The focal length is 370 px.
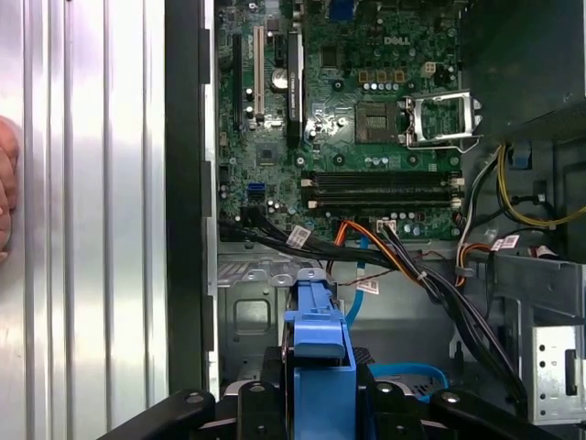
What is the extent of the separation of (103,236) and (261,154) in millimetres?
185

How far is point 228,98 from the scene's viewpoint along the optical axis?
360 millimetres

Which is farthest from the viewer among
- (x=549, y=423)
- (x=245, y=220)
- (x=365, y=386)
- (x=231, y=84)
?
(x=231, y=84)

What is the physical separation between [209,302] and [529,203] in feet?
1.161

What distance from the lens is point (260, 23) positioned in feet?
1.190

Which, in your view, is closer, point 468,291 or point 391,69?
point 468,291

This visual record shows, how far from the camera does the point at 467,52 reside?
36.7cm

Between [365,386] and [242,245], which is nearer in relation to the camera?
[365,386]

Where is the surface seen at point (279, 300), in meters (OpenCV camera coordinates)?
(-0.011, 0.078, 0.373)

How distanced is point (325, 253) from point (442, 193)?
14.7cm

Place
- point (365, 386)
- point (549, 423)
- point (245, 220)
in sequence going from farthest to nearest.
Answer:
point (245, 220)
point (549, 423)
point (365, 386)

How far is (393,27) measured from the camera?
14.54 inches

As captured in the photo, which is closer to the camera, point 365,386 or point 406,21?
point 365,386

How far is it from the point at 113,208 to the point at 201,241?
21.8 cm

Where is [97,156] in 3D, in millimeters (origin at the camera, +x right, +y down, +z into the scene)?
(-200, -70, 374)

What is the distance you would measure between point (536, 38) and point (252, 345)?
360 mm

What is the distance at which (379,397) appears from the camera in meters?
0.108

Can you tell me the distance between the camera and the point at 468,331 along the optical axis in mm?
271

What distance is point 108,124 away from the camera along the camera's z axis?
1.230ft

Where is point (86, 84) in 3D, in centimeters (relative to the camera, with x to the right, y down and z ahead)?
(-21.3, -14.5, 37.4)

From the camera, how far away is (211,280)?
0.208 metres

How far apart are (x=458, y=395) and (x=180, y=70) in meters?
0.201

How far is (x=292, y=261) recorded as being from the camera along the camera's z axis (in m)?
0.314
